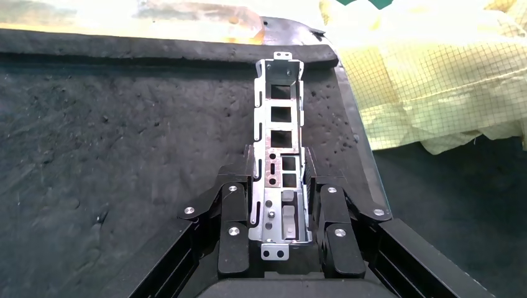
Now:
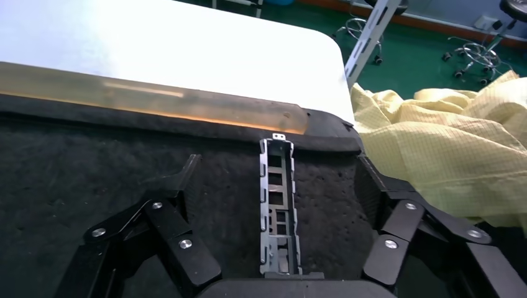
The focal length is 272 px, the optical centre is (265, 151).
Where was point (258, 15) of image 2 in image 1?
out of view
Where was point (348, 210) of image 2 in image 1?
[328, 137]
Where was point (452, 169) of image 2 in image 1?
[446, 77]
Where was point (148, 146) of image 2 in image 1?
[20, 78]
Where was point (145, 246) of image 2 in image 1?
on the gripper
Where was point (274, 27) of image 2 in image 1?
out of view
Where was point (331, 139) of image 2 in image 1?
[297, 48]
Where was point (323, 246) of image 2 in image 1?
hidden
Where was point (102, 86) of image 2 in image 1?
out of view
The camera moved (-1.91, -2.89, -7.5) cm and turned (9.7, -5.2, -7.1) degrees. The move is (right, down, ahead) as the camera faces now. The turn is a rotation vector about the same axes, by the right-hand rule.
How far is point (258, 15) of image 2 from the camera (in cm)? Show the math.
Same point in image 1: out of view, so can't triangulate
Depth ~ 191.1 cm
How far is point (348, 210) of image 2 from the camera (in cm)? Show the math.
Same point in image 1: (328, 137)
Lens distortion: small
Corrected for the turn = (328, 137) rotated by (-9.7, 5.2, 7.1) degrees = (354, 193)
Disparity in y = 193 - 210 = -17 px
Pixels from centre = 193 - 151 = 42 px
Depth = (focal length * move down - pixels from centre * move ahead) / disparity = (272 * (-2.89) - 42 * (-7.5)) / (-17) = (-786.08 - (-315)) / (-17) = -471.08 / (-17) = 27.7 cm
